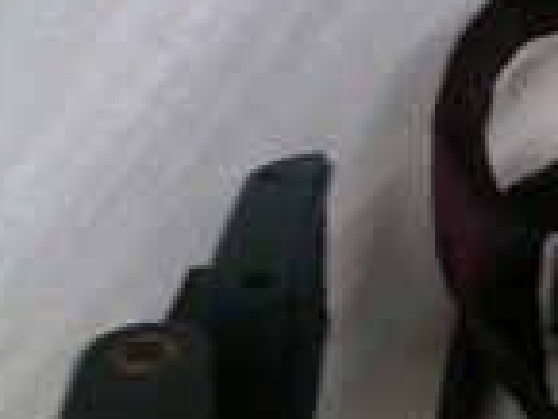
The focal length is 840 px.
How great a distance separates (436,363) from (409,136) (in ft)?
0.10

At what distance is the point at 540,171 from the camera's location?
11.2cm

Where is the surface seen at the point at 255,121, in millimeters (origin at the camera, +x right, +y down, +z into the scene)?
(-3, -13, 120)

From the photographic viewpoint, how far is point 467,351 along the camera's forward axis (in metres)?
0.11

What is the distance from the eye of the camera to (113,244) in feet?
0.41

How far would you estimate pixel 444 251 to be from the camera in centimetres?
9.3

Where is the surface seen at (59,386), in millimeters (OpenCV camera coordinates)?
(-31, 26, 124)

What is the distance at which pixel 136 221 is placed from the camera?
0.12 m

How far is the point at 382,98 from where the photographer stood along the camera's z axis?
0.12 metres

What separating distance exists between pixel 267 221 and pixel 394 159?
35 mm

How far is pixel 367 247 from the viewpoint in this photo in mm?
116

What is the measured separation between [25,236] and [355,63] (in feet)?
0.18

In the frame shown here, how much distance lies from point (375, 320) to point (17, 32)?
6.7cm

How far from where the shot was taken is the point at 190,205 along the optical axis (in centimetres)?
12.2

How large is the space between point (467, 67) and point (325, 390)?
0.05m

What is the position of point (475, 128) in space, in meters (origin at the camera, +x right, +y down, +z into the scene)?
(0.023, -0.010, 0.097)

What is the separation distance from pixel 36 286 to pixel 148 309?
0.02 meters

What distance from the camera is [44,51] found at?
127mm
